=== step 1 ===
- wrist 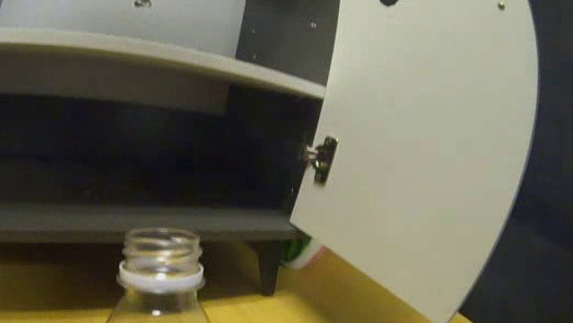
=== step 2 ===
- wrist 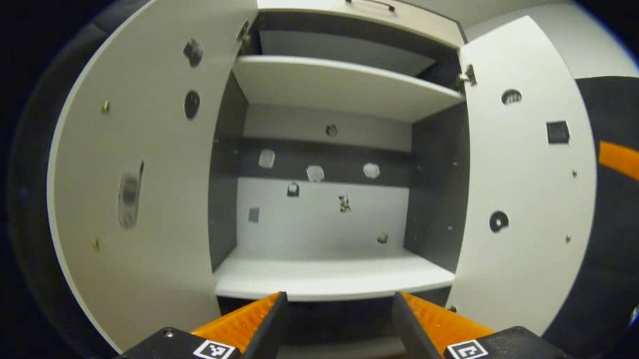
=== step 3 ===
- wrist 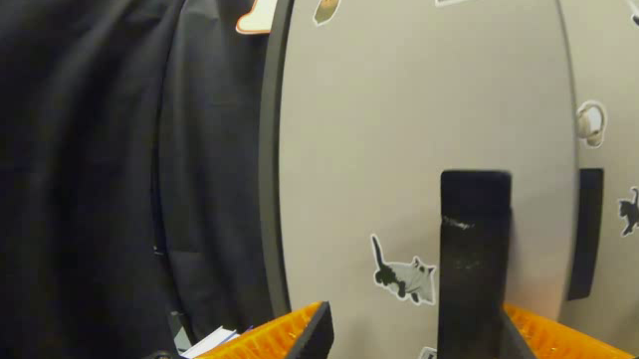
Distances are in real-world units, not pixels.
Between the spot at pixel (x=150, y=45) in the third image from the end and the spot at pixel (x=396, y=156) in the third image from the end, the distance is 257 mm.
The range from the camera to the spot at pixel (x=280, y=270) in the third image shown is 280 mm.
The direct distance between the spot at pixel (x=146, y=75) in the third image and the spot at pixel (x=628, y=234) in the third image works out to 858 mm.
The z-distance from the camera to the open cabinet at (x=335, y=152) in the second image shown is 591 mm.
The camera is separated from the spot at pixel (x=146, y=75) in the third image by 592 mm.
